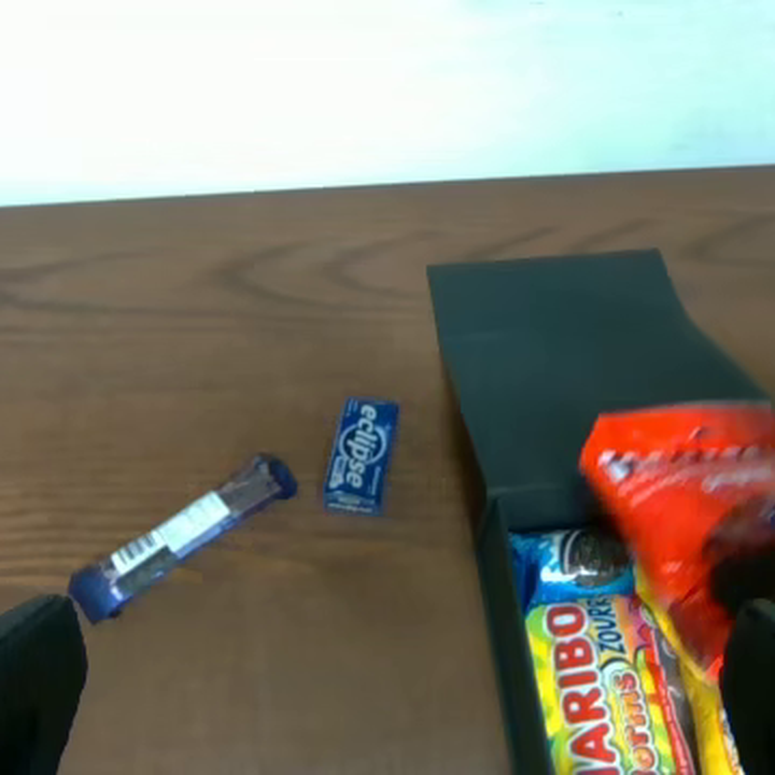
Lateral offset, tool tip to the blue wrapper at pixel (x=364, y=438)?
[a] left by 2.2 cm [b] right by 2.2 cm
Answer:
[a] left by 2.2 cm
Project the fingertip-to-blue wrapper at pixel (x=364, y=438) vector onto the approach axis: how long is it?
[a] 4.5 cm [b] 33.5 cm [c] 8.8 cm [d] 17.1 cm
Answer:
[b] 33.5 cm
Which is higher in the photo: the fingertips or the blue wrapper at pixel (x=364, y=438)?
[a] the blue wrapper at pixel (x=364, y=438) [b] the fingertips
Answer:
[a] the blue wrapper at pixel (x=364, y=438)
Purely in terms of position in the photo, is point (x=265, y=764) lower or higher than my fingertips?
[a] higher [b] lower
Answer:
[b] lower
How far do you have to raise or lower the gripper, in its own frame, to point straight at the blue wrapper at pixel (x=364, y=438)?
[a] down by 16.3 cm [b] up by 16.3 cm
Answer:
[a] down by 16.3 cm
